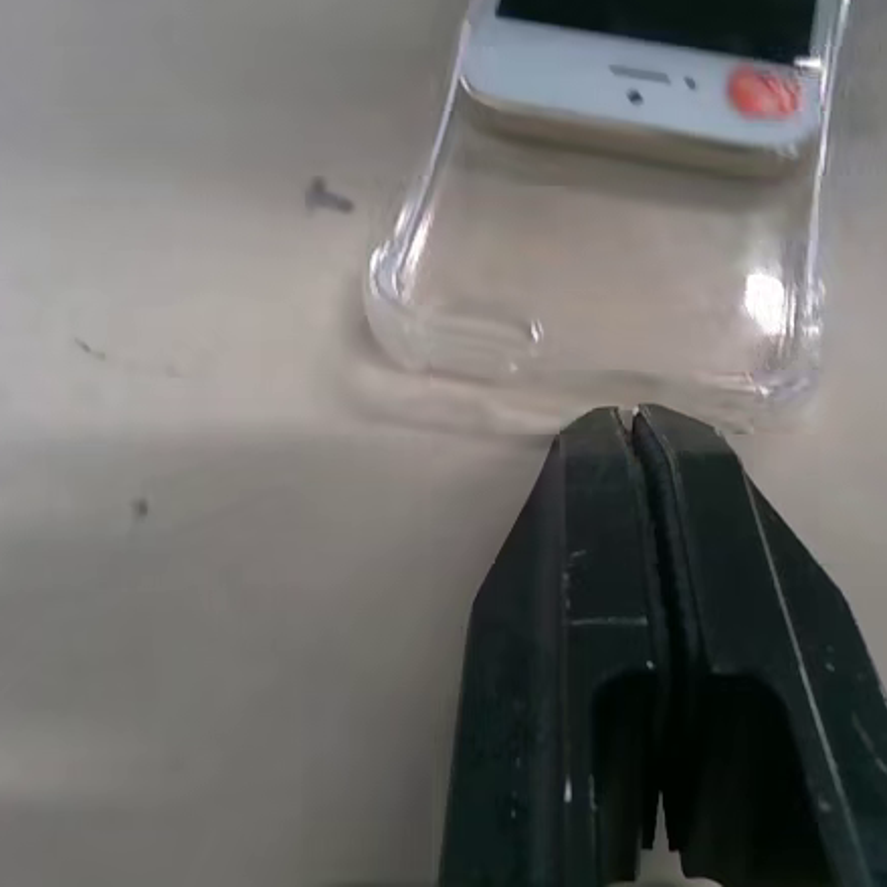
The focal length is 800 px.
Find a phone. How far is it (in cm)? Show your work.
Position in the image: (673, 39)
Edges: (470, 18), (834, 48)
Apparent size = sqrt((834 - 470)^2 + (48 - 18)^2) = 365 px
Real size: about 5.7 cm
Depth = focal length * real size / apparent size = 800 * 5.7 / 365 = 12.5 cm
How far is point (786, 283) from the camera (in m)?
0.110
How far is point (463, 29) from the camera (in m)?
0.124
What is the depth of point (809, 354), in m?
0.106
